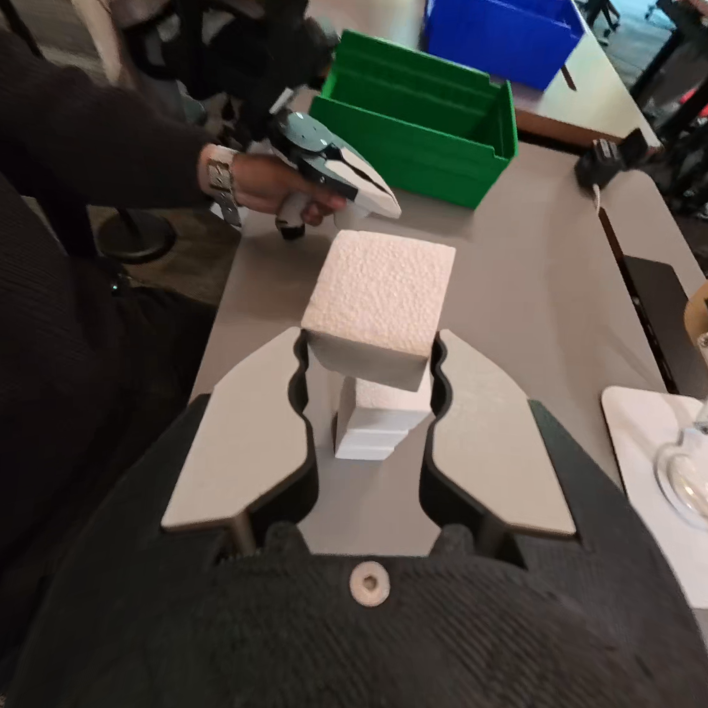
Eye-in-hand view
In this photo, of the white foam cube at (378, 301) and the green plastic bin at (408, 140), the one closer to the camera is the white foam cube.
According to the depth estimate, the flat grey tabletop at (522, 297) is forty-six centimetres from the camera.
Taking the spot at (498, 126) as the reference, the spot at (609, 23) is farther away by two hundred seventy-six centimetres.
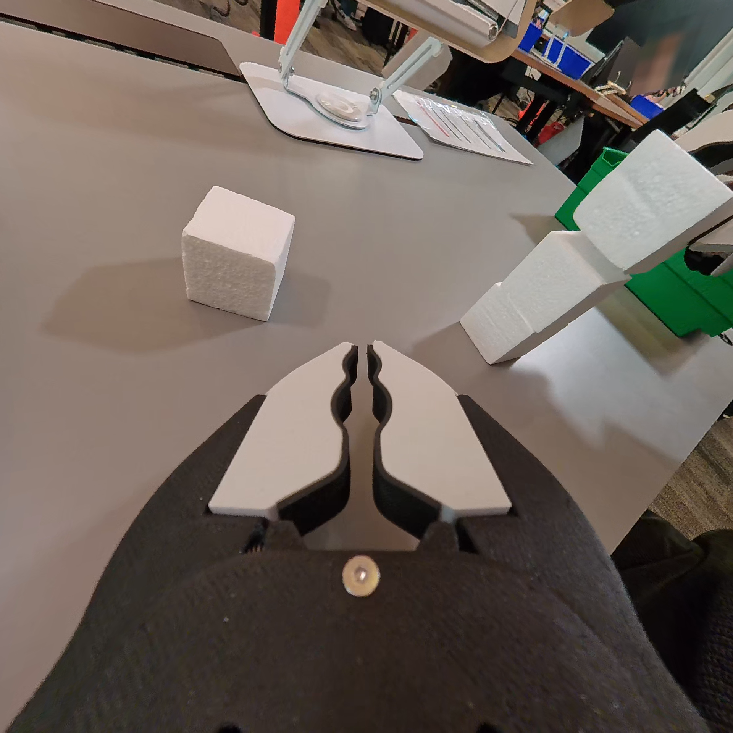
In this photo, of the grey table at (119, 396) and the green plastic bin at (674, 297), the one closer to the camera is the grey table.
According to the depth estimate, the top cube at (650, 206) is sixteen centimetres from the camera.
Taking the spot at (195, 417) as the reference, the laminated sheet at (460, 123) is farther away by forty-six centimetres.
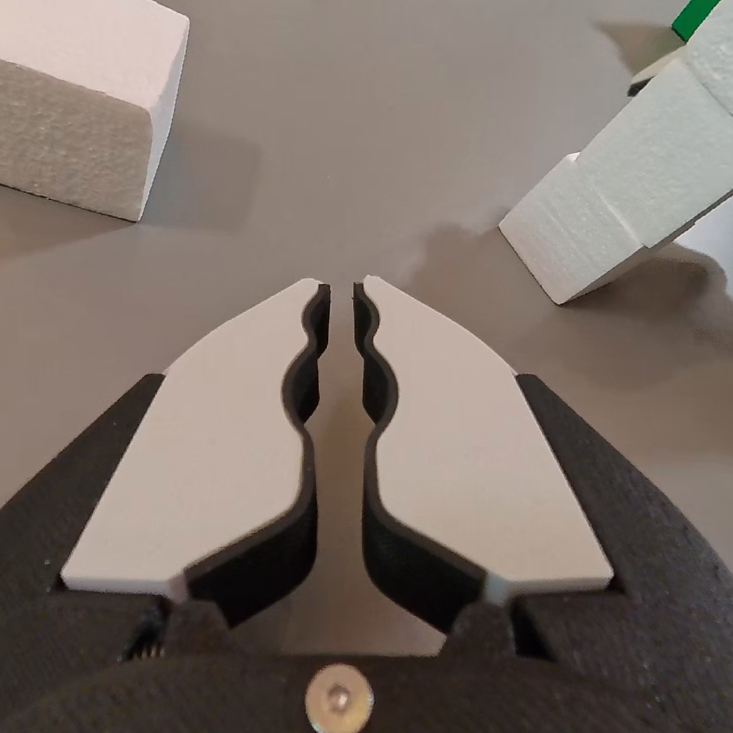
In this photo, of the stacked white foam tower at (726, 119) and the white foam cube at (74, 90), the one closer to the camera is the white foam cube.
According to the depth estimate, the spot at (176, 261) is eighteen centimetres from the camera.
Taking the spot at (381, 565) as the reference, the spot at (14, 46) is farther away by six centimetres.
